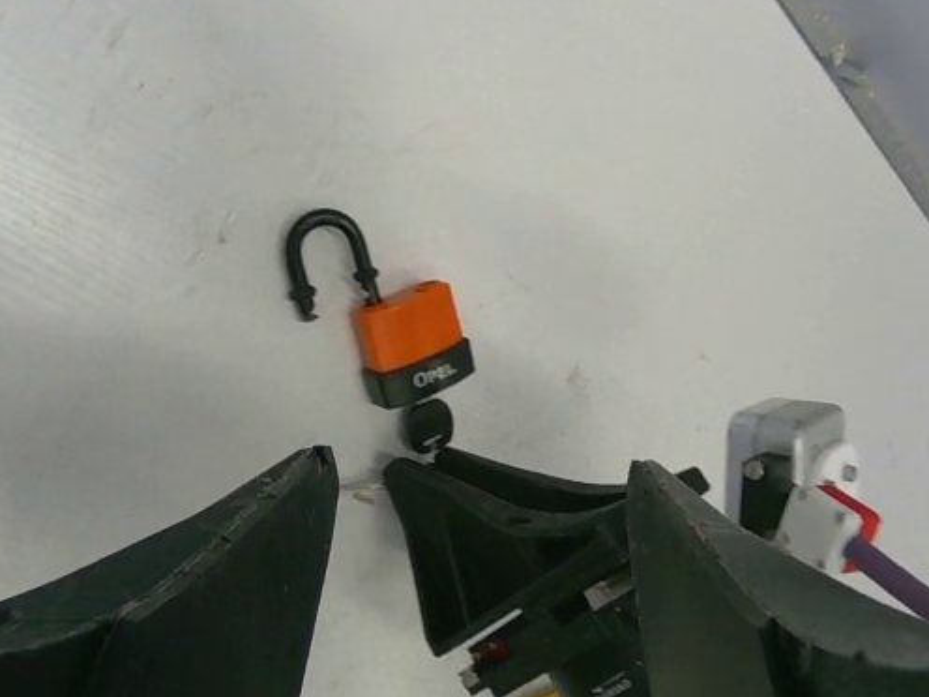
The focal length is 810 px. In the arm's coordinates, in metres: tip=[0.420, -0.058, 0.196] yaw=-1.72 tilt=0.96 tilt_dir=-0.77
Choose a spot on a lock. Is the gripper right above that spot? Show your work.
Lock: pixel (412, 341)
Spot straight below the gripper: (164, 364)
Offset right in the image: about 0.091 m
Offset up in the image: about 0.004 m
Image right, in the arm's axes = (cos(yaw), sin(yaw)) = (cos(-1.72), sin(-1.72)) = (-0.149, -0.989)
Image up, in the arm's axes = (-sin(yaw), cos(yaw)) = (0.989, -0.149)
Move = offset right * image right + offset up * image up = 0.091 * (-0.149, -0.989) + 0.004 * (0.989, -0.149) = (-0.010, -0.091) m
New position = tip + move = (0.420, -0.058) + (-0.010, -0.091) = (0.410, -0.149) m
Length of the move = sqrt((-0.010)^2 + (-0.091)^2) = 0.092 m
Lined up (within 0.02 m)? 0.092 >= 0.02, so no
